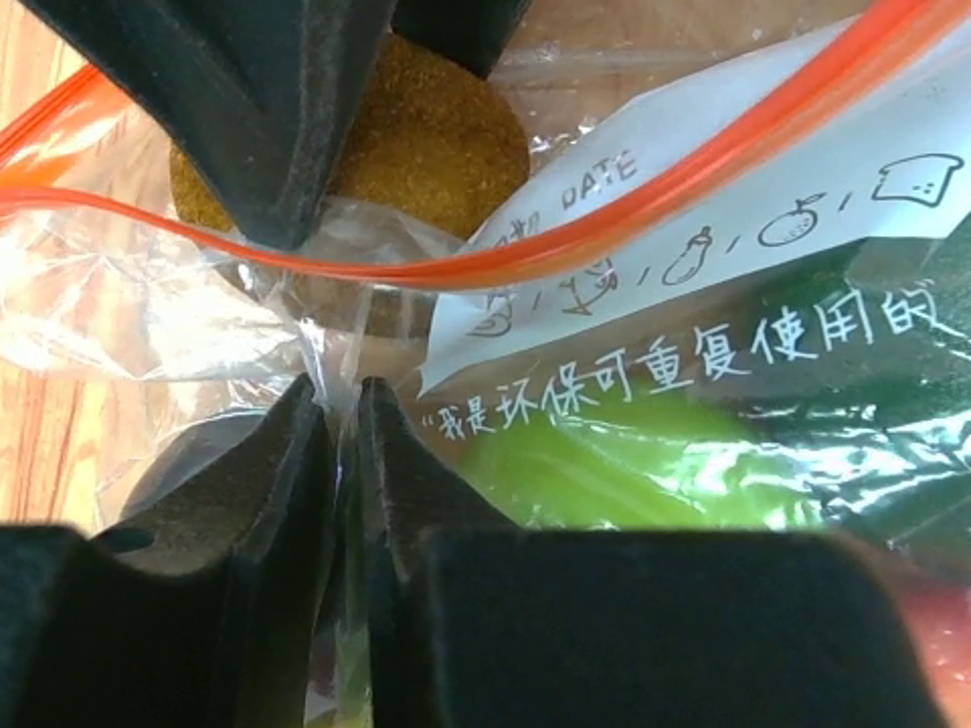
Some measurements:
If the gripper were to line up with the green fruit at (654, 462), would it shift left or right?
right

